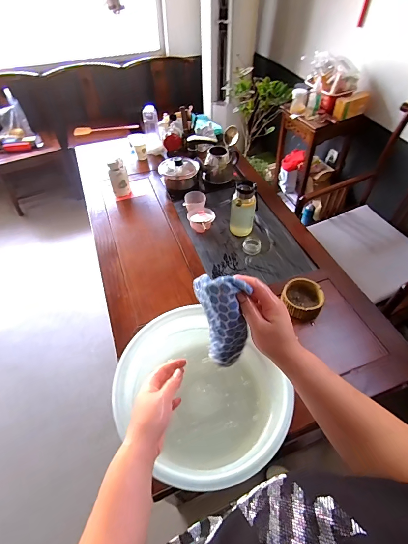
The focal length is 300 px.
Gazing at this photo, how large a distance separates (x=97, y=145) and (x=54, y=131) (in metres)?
0.93

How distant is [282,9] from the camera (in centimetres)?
181.7

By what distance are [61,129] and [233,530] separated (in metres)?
2.47

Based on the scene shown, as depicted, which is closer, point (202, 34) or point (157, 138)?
point (157, 138)

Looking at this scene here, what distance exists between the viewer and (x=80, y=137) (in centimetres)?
204.1

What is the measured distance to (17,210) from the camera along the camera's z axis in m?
2.13

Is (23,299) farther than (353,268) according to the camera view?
Yes

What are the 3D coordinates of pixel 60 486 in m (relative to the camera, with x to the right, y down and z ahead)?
(-0.618, 0.922, 1.289)

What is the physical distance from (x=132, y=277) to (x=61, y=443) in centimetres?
93.2

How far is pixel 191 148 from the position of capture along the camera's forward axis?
4.105ft

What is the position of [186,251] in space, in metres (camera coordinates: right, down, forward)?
(-0.062, -0.074, 1.063)

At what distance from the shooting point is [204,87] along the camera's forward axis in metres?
2.08

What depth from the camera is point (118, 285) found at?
975 millimetres

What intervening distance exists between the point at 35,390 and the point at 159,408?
4.038ft

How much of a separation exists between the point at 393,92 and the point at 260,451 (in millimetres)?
1896

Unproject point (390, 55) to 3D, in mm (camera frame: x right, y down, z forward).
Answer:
(920, -1071, 1485)

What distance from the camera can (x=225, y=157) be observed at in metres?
1.23

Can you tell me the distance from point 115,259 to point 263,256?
1.694ft

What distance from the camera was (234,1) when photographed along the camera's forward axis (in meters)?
1.65

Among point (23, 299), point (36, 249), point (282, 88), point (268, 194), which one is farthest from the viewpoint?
point (36, 249)

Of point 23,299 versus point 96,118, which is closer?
point 23,299

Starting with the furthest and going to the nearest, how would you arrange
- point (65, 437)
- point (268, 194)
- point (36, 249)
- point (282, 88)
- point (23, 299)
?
1. point (36, 249)
2. point (23, 299)
3. point (282, 88)
4. point (65, 437)
5. point (268, 194)

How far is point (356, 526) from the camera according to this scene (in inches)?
9.51
